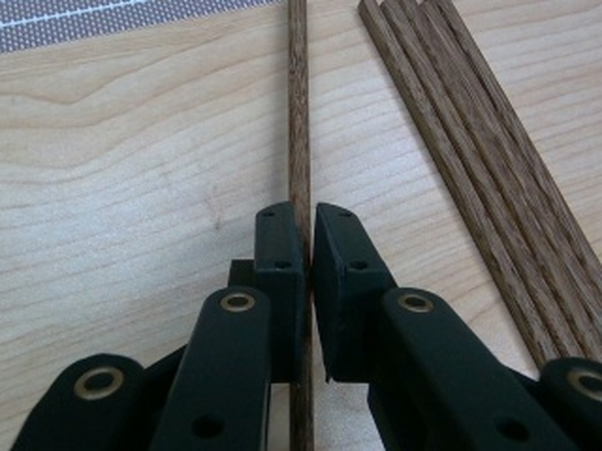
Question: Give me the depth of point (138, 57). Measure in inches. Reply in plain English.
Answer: I'd estimate 5.6 inches.

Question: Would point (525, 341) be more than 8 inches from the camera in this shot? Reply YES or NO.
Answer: NO

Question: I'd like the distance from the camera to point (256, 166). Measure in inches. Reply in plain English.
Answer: Its depth is about 5.3 inches.

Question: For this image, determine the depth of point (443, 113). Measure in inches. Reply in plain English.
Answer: Approximately 5.7 inches.

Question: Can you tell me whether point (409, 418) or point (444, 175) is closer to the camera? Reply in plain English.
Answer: Point (409, 418) is in front.

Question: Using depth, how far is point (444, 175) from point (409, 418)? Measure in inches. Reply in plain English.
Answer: Somewhere around 3.7 inches.

